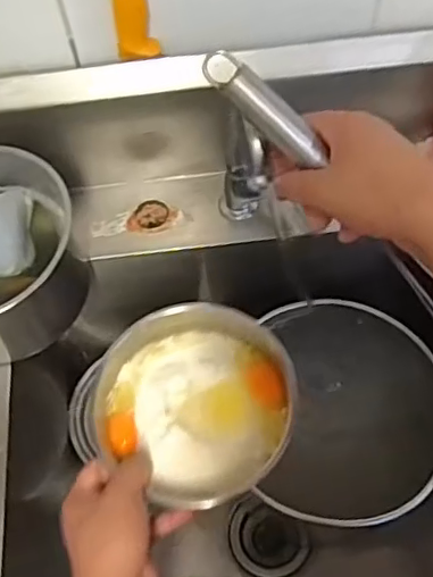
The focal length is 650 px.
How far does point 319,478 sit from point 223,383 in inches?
10.04

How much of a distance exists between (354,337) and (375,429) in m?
0.108

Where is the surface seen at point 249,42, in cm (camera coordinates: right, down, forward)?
(3.5, -25.5, 66.5)

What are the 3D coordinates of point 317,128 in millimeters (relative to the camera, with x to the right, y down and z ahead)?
(68, -107, 430)

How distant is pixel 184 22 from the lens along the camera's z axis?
2.091ft

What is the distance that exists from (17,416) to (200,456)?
35.9cm

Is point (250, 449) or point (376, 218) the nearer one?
point (376, 218)

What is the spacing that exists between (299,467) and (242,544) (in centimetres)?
23.3

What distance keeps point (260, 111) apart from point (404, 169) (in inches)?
3.95

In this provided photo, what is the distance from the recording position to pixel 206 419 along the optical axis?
568 millimetres

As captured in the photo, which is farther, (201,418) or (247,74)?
(201,418)

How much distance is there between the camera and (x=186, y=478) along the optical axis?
549 mm

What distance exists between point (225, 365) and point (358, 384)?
23.3 centimetres

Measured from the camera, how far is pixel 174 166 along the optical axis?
753 mm

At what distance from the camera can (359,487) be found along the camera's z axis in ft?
2.452

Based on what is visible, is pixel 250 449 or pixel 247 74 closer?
pixel 247 74

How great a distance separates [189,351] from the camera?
603mm

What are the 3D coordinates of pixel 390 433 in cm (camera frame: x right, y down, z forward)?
(20.0, 16.5, 74.2)

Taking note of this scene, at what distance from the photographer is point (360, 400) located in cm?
75.8

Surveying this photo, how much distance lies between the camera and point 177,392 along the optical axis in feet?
1.899

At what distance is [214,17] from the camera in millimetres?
641
